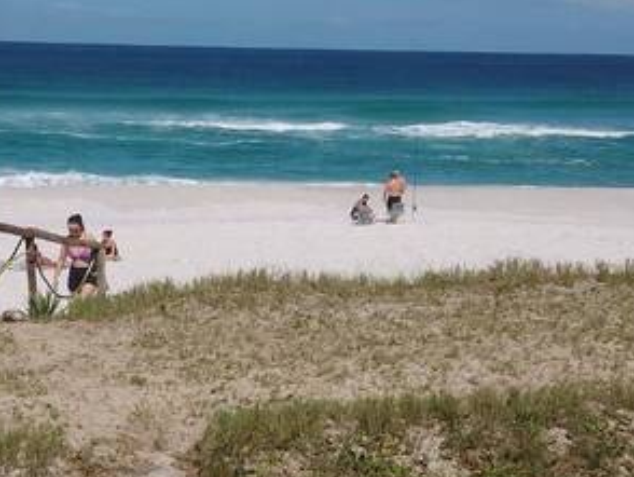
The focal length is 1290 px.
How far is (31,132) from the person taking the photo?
57121 millimetres

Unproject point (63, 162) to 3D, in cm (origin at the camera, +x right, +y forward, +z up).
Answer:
(-927, 4665, 278)

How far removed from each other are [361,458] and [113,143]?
46.5m

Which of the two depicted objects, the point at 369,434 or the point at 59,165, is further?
the point at 59,165

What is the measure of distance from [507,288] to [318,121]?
57062 millimetres

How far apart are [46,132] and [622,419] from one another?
50431mm

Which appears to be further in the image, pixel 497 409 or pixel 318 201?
pixel 318 201

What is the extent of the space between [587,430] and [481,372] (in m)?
1.49

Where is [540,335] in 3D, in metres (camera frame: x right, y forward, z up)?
(1.98, 11.72, -0.87)

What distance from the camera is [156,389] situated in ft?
32.1

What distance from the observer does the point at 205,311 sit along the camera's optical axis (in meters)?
12.7

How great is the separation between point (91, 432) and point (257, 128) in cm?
5616

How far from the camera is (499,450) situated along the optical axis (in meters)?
8.71

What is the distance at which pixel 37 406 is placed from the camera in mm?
9112

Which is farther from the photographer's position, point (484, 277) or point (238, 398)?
point (484, 277)

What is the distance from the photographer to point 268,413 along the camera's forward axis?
8774 mm

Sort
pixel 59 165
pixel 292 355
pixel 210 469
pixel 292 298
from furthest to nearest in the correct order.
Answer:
pixel 59 165, pixel 292 298, pixel 292 355, pixel 210 469

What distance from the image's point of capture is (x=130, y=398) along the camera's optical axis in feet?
31.2

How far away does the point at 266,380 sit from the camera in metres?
10.1

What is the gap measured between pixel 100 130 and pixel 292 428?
51793 millimetres

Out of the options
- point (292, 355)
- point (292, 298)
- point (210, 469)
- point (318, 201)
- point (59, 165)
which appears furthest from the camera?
point (59, 165)

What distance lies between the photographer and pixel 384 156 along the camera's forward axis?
172ft

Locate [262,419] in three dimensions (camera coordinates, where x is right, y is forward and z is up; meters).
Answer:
(-0.37, 8.66, -1.22)
